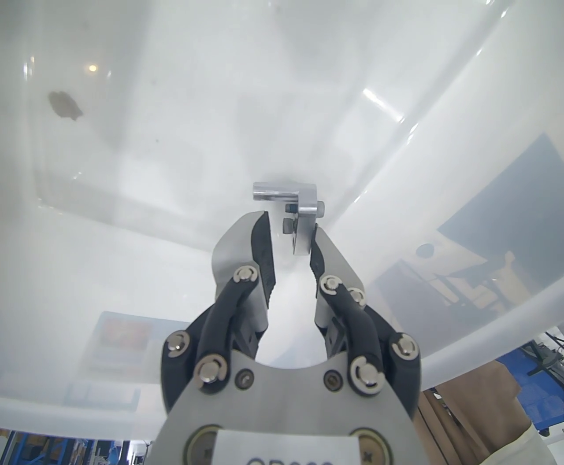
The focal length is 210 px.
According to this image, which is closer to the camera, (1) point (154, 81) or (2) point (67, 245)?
(1) point (154, 81)

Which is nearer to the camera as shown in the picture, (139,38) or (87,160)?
(139,38)

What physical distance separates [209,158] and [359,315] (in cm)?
10.4

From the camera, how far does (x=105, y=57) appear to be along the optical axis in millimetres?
78

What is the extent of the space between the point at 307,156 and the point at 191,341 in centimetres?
10.6

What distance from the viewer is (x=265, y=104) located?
0.100 meters

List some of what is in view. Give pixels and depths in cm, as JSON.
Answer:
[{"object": "small L-shaped metal bracket", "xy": [304, 208], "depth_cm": 11.8}]

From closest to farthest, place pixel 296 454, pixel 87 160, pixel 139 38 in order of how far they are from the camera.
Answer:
pixel 296 454
pixel 139 38
pixel 87 160

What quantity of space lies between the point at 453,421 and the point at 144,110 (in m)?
0.970

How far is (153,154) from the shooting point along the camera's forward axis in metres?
0.107

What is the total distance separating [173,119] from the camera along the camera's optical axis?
0.097 metres

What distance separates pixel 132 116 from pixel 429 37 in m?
0.142

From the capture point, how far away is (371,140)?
0.386 ft

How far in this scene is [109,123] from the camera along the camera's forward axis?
0.308 feet

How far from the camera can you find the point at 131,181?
0.113 meters

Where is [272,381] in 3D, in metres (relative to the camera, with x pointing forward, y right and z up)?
(0.060, -0.002, -0.043)

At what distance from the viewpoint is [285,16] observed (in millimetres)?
79

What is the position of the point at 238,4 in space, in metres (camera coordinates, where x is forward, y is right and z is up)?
(0.075, -0.015, 0.089)
